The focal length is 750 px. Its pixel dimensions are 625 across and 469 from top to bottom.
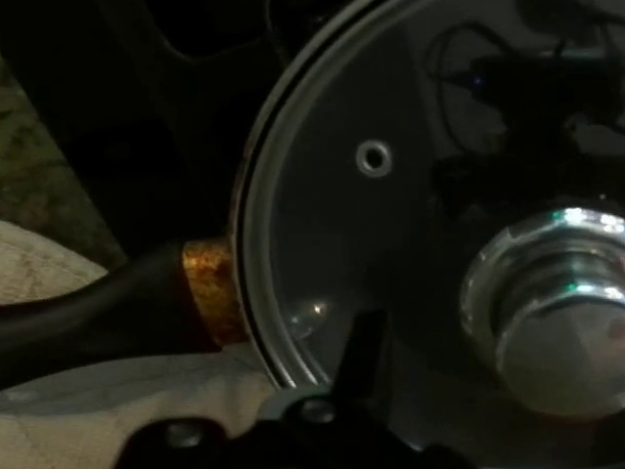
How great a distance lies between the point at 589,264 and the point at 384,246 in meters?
0.065

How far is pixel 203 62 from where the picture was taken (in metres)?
0.280

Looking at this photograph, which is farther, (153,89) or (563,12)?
(153,89)

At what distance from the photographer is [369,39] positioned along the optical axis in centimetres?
20.1

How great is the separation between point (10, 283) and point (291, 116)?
0.204 metres

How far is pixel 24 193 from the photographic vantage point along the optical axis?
35.7cm

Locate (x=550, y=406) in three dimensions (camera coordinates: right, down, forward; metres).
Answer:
(0.064, 0.047, 0.195)

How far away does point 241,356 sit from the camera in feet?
1.151

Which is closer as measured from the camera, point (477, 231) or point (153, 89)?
point (477, 231)

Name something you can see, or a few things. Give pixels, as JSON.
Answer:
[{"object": "round glass lid", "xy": [556, 182]}]

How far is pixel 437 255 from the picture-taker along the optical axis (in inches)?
8.92

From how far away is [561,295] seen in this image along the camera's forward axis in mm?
182

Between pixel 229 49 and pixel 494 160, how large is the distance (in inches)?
4.45

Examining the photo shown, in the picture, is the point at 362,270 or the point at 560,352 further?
the point at 362,270

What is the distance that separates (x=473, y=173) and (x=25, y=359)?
0.474 ft

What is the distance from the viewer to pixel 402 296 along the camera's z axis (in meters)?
0.235

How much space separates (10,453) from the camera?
0.411 metres

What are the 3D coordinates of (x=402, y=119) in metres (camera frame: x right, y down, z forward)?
(0.025, -0.032, 0.210)
